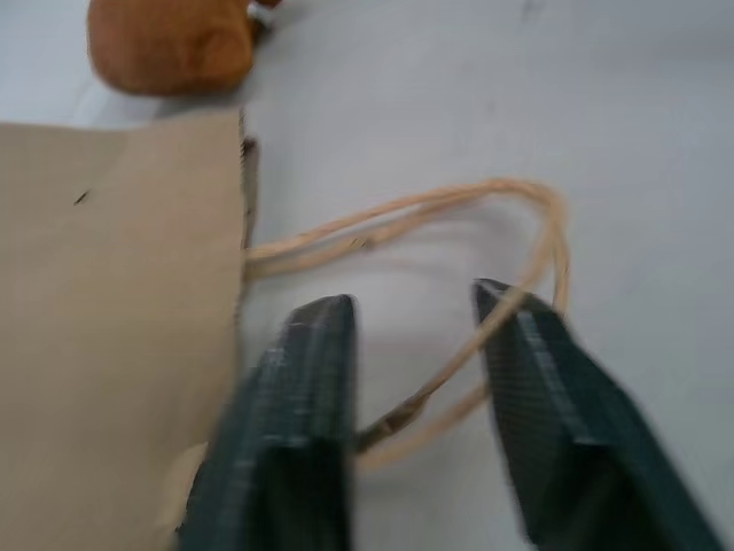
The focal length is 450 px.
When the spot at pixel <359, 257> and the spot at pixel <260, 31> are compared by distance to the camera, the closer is the spot at pixel <359, 257>.
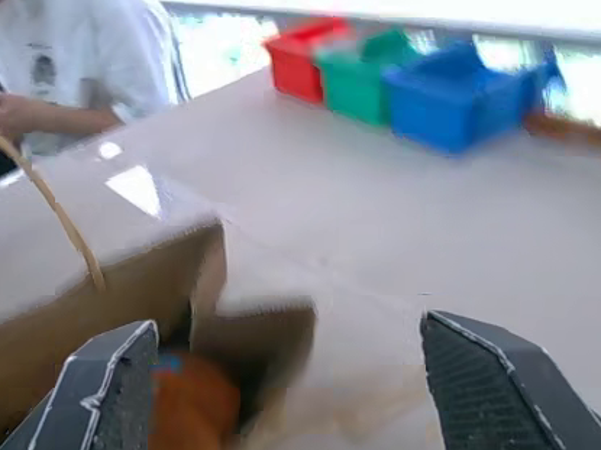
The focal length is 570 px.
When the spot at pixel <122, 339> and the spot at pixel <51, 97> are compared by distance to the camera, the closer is the spot at pixel <122, 339>.
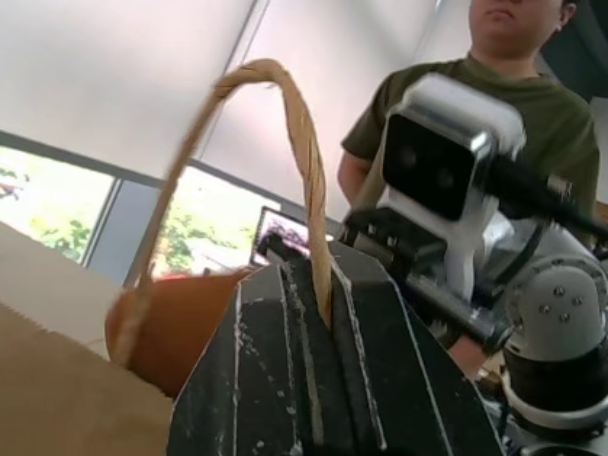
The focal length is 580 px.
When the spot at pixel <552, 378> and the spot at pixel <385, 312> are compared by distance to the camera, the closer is the spot at pixel <385, 312>.
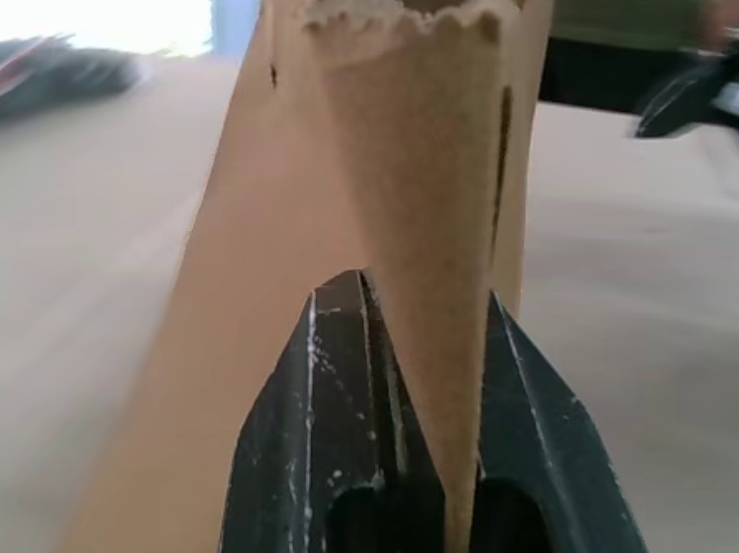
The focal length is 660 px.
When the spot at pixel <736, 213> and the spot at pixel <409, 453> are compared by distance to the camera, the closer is the spot at pixel <409, 453>.
